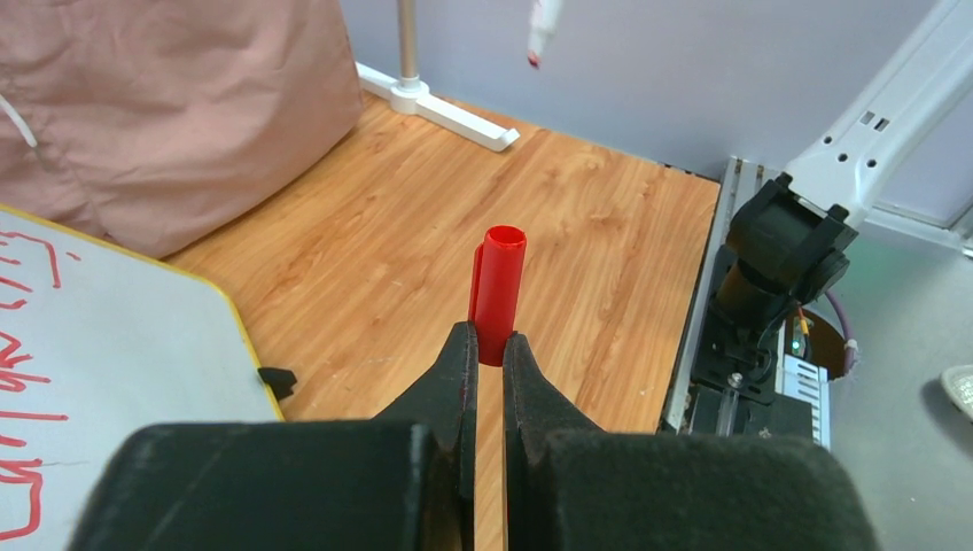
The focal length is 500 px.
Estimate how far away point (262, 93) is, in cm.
44.0
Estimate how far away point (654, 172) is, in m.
0.67
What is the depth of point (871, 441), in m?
0.41
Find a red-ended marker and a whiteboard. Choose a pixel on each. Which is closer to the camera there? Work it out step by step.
Red-ended marker: pixel (498, 258), depth: about 12.6 cm
Whiteboard: pixel (126, 350), depth: about 29.1 cm
Compare the depths: 12.6 < 29.1
Closer to the camera: red-ended marker
